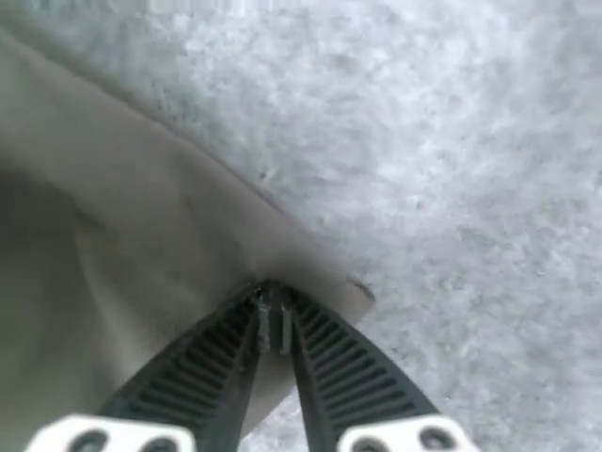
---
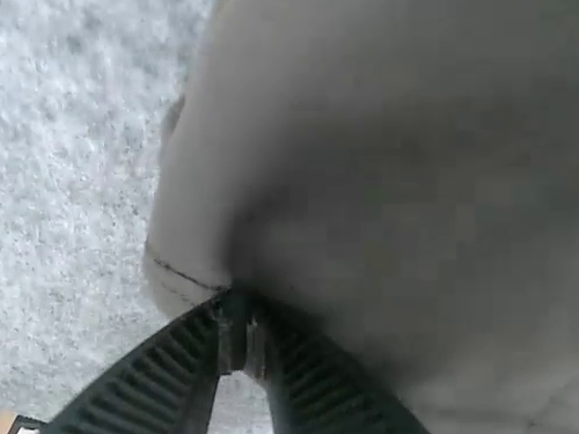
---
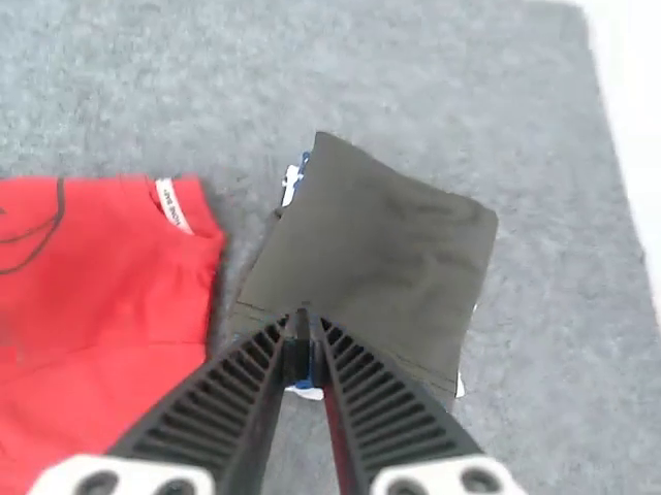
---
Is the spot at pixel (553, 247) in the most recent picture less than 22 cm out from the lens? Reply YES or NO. NO.
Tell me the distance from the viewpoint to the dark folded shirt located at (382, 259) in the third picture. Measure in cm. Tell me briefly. I'd say 33.4 cm.
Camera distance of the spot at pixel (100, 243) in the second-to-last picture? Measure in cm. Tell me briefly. Roughly 18.5 cm.
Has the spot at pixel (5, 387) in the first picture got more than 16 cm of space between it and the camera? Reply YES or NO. NO.
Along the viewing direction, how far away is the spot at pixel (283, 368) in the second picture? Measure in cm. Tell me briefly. It's about 10.4 cm away.
